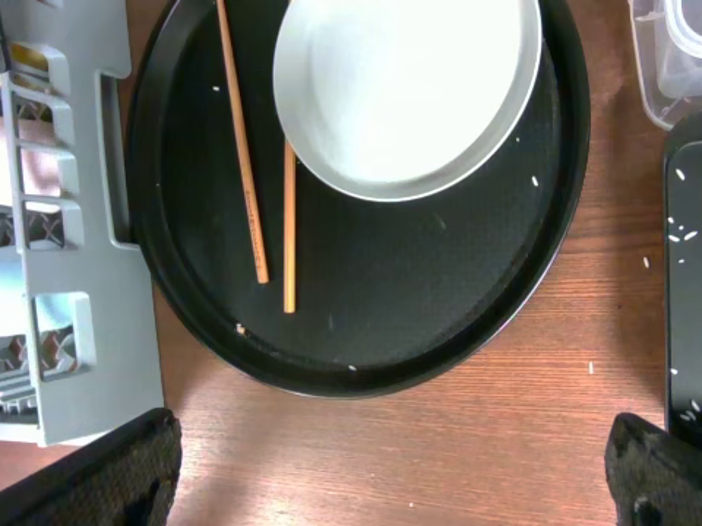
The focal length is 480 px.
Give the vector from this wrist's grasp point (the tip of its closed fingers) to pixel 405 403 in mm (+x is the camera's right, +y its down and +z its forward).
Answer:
(32, 67, 244)

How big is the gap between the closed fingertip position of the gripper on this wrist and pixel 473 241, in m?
0.233

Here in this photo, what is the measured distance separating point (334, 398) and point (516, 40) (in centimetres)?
27.0

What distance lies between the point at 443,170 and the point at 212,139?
200 mm

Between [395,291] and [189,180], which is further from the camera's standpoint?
[189,180]

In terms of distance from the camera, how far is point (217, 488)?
41.6 cm

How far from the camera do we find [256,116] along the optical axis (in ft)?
1.252

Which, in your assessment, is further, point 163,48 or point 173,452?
point 163,48

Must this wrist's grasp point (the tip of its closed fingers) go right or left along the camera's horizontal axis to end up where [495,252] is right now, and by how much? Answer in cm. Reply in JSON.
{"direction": "right", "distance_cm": 8.7}

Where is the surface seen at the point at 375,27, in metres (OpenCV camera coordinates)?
(0.018, -0.167, 0.333)

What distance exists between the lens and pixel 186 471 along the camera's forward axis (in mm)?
430

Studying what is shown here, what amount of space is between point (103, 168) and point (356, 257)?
0.228 m

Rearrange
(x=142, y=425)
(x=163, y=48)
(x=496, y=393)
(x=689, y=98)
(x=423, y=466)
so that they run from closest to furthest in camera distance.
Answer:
1. (x=142, y=425)
2. (x=689, y=98)
3. (x=496, y=393)
4. (x=423, y=466)
5. (x=163, y=48)

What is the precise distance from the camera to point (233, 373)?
40.5cm

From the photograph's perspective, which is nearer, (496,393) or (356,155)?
(496,393)

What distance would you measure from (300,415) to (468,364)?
0.143 m

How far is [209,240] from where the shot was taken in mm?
405

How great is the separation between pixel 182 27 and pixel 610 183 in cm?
35.2

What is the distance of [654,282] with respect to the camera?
26.7cm

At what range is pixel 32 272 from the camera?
13.95 inches

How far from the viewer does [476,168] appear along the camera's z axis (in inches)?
12.08

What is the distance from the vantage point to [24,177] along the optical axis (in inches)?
14.38

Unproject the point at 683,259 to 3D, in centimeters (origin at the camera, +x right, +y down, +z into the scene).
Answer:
(19.2, -0.2, 25.8)

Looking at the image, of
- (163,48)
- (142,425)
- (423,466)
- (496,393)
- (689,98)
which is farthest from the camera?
(163,48)

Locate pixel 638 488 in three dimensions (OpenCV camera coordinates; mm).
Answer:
(50, 40, 79)

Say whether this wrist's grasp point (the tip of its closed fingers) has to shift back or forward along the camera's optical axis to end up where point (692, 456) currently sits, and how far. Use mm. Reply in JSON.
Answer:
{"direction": "back", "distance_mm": 26}

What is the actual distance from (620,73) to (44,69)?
16.40 inches
